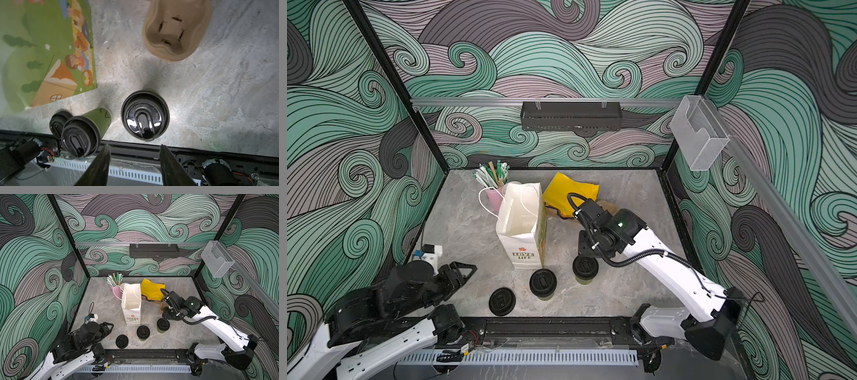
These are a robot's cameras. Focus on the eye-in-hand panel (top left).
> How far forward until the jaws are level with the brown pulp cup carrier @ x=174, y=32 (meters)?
The approach depth from the fingertips to the brown pulp cup carrier @ x=174, y=32 is about 0.190 meters.
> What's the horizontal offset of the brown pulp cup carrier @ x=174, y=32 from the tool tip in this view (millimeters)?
The horizontal offset in the image from the tool tip to the brown pulp cup carrier @ x=174, y=32 is 86 millimeters right.
